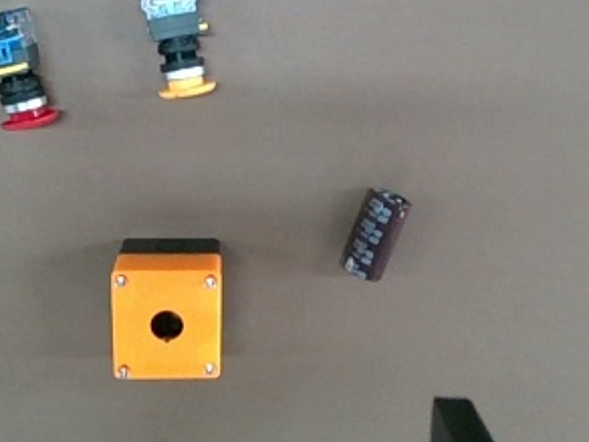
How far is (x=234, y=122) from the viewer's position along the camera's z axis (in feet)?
1.809

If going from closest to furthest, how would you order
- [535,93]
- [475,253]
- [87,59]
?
[87,59], [535,93], [475,253]

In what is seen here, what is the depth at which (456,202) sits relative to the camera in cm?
58.9

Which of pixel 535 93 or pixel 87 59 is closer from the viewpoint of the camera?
pixel 87 59

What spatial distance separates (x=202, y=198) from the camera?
0.568 meters

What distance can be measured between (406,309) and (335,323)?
5.5cm

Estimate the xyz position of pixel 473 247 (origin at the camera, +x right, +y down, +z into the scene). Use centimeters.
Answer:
(13.4, 1.8, 60.2)

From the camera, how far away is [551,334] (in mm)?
633

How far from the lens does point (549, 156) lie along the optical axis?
0.584m

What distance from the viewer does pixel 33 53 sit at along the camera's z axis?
508 millimetres

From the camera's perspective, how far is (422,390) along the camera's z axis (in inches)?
25.14

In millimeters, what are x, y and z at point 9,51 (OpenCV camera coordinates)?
(-184, -109, 485)

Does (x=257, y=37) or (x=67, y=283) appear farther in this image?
(x=67, y=283)

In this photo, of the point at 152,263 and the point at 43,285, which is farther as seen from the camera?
the point at 43,285

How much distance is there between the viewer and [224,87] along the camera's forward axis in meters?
0.543

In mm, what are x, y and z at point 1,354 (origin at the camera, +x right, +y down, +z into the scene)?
(-222, 100, 593)

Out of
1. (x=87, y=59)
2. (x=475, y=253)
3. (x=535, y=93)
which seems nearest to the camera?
(x=87, y=59)

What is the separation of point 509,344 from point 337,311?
0.459 feet

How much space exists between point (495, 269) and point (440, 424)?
0.480m

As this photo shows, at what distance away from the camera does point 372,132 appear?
564 millimetres

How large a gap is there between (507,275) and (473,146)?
108 mm

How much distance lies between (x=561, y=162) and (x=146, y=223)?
0.310 metres

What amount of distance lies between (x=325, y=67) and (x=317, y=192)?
0.092 metres
